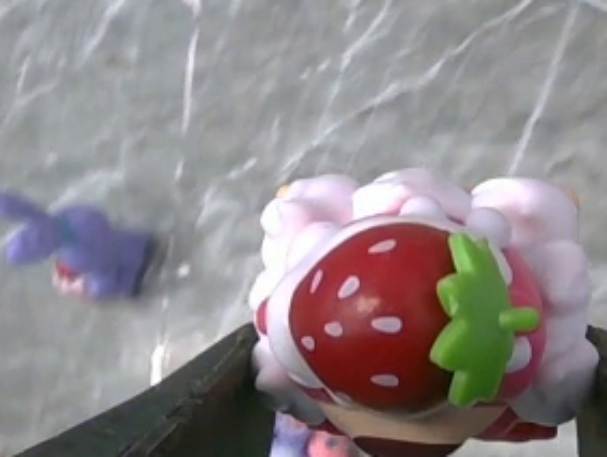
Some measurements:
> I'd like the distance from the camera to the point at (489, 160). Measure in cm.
Around 40.7 centimeters.
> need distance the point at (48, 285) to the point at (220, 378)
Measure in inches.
Around 15.2 inches.
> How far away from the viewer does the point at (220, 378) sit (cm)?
Around 11.8 centimeters.
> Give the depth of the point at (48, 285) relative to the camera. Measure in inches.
Around 19.0 inches.
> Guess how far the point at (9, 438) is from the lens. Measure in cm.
Around 46.6 centimeters.
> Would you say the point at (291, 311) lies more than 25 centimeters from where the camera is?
No.
